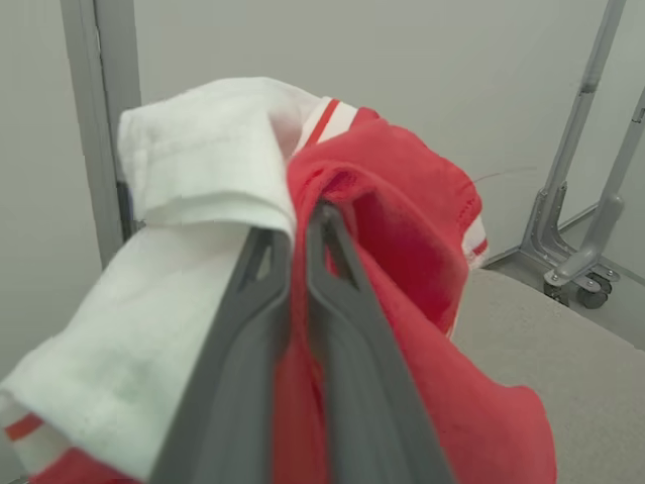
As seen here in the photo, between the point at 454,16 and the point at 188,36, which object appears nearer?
the point at 188,36

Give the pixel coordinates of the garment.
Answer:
(401, 235)

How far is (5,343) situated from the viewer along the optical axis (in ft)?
1.872

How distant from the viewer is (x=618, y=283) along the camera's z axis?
43.82 inches

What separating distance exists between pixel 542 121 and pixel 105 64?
0.787 m

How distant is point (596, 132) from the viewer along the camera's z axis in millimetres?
1015

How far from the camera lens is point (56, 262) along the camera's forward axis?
0.555m

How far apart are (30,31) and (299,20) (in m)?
0.281

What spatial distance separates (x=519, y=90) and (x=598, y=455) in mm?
603

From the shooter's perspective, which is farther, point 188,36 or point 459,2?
point 459,2

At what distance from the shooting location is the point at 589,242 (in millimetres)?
1124

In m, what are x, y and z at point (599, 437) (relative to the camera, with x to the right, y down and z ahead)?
(0.256, 0.180, 0.484)

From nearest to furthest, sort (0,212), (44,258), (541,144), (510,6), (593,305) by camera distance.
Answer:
(0,212) → (44,258) → (510,6) → (541,144) → (593,305)

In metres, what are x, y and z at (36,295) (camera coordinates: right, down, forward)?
(-0.325, 0.061, 0.563)

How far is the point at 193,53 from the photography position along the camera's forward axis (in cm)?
51.2

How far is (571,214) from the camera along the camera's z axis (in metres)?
1.127

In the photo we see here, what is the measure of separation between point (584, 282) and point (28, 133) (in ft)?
3.634

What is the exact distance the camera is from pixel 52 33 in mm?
432
